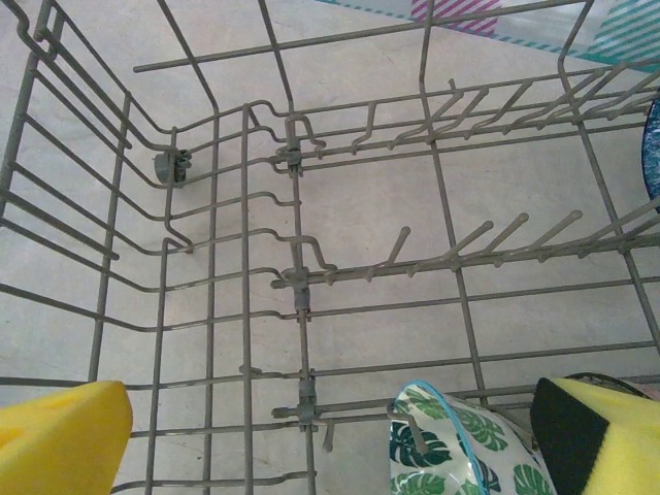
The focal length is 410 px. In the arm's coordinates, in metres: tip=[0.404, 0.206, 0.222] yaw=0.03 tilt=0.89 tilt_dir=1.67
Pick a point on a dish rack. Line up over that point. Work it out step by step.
Dish rack: pixel (590, 108)
Going straight down, the gripper lands at: (357, 420)
Error right in the image ≈ 0.187 m
Error up in the image ≈ 0.216 m
Image right, in the arm's axes = (cos(yaw), sin(yaw)) = (cos(0.03), sin(0.03)) = (1.000, 0.030)
Image up, in the arm's axes = (-sin(yaw), cos(yaw)) = (-0.030, 1.000)
Move = error right × image right + error up × image up = 0.187 × (1.000, 0.030) + 0.216 × (-0.030, 1.000) = (0.181, 0.222) m
Goal = tip + move = (0.404, 0.206) + (0.181, 0.222) = (0.585, 0.428) m
Length of the move = √(0.181² + 0.222²) = 0.286 m
Lined up already (within 0.02 m)? 0.286 ≥ 0.02, so no
